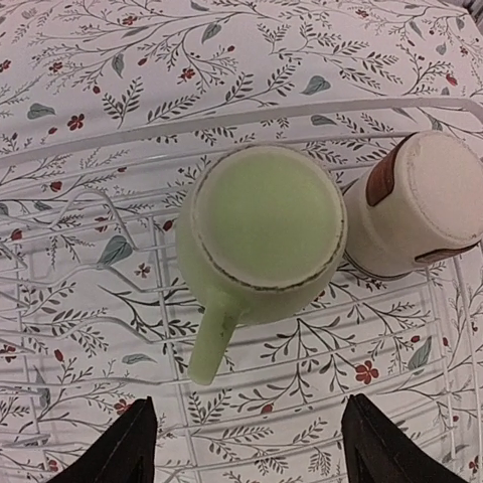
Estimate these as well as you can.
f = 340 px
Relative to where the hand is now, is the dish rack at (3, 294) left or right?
left
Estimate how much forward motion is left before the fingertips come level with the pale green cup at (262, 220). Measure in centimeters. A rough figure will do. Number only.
5
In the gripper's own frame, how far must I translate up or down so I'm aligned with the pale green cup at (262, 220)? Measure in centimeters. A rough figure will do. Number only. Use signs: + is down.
-4
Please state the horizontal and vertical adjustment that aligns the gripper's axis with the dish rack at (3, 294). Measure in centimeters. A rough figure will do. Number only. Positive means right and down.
[-19, 5]
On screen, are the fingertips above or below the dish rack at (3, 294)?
below
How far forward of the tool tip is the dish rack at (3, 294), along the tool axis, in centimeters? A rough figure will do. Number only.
12
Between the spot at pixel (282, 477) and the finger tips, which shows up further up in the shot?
the finger tips
